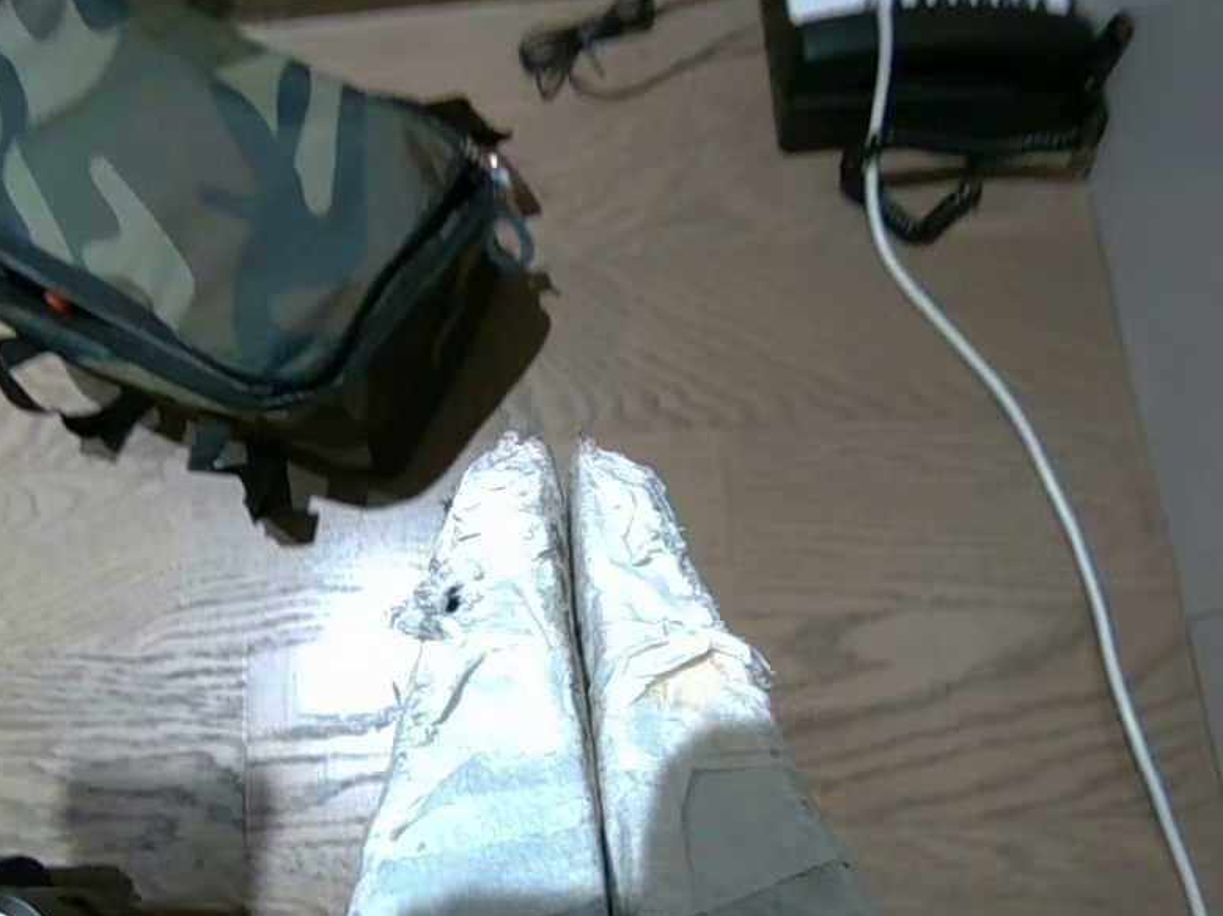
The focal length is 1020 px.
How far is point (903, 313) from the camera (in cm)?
70.3
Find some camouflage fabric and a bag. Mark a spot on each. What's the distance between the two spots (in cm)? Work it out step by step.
Camouflage fabric: at (129, 145), depth ≈ 57.5 cm
Bag: at (213, 216), depth ≈ 56.7 cm
Gap in the image plane ≈ 6.6 cm
Depth gap = 57.5 − 56.7 = 0.8 cm
Straight-line distance = √(gap in the image plane² + depth gap²) = √(6.6² + 0.8²) = 6.6 cm
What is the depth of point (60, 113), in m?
0.583
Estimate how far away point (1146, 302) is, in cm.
65.8
